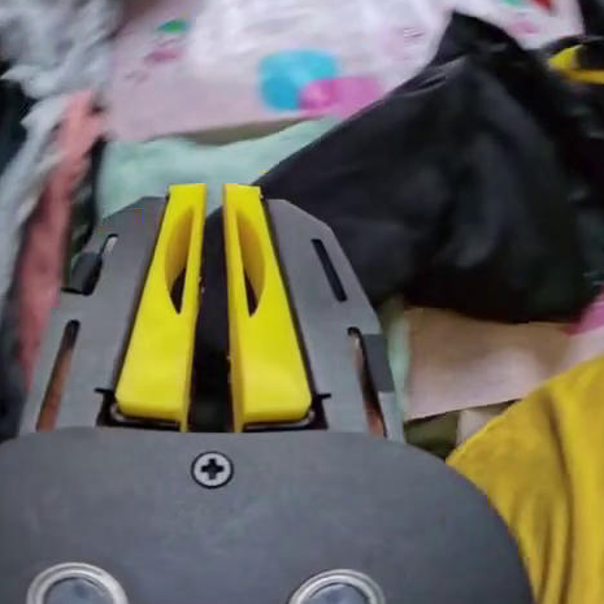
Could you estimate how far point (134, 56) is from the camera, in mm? around 523 millimeters
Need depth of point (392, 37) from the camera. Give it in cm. around 53.0 centimeters
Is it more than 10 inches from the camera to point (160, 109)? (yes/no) yes
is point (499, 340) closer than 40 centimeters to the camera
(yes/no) no
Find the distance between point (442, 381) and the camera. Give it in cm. around 47.5 centimeters
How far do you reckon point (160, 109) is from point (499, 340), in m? around 0.622 meters
